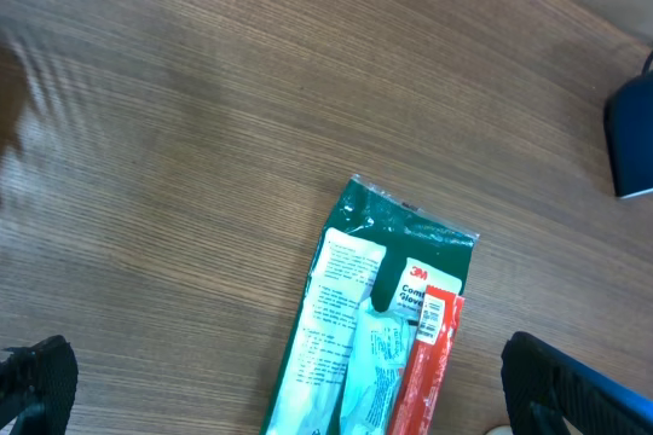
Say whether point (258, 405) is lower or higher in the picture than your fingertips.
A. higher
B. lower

B. lower

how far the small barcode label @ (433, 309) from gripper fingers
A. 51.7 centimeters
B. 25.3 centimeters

B. 25.3 centimeters

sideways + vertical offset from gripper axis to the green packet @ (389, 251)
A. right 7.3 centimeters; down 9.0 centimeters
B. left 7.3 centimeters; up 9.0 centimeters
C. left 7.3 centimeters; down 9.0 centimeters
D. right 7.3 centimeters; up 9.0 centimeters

A. right 7.3 centimeters; down 9.0 centimeters

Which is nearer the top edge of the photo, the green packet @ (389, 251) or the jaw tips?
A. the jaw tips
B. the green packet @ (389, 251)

B. the green packet @ (389, 251)

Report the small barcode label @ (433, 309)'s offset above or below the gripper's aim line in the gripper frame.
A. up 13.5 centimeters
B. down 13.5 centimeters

B. down 13.5 centimeters

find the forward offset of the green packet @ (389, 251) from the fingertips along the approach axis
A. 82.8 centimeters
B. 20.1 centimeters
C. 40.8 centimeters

B. 20.1 centimeters

